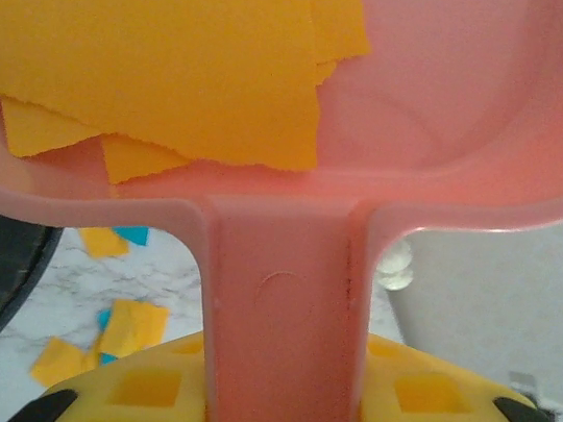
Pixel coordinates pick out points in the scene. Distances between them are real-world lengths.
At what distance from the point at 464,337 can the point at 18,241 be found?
33.30 inches

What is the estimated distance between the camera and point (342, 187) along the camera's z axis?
8.6 cm

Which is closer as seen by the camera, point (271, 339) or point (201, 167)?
point (271, 339)

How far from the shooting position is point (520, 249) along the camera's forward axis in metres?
0.74

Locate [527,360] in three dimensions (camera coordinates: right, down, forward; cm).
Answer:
(45.2, 27.4, 73.5)

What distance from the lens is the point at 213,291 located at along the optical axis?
6.5 cm

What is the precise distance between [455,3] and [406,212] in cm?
5.3

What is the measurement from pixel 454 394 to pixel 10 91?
0.337 ft

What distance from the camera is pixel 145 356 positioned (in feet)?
0.26

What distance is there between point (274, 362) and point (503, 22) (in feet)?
0.27

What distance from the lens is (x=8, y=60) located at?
0.08 m

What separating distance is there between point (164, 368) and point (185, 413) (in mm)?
13

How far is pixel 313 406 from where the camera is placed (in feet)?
0.23

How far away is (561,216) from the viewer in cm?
6.2

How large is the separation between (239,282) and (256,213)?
1.2 centimetres

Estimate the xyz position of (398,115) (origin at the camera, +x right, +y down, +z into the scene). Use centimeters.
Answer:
(2.6, -2.1, 9.0)

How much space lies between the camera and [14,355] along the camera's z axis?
12.80 inches

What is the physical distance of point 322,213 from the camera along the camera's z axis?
65 mm

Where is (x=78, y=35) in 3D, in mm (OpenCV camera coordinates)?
(-41, -36, 84)

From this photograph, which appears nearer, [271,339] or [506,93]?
[271,339]

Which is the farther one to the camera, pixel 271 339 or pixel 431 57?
pixel 431 57
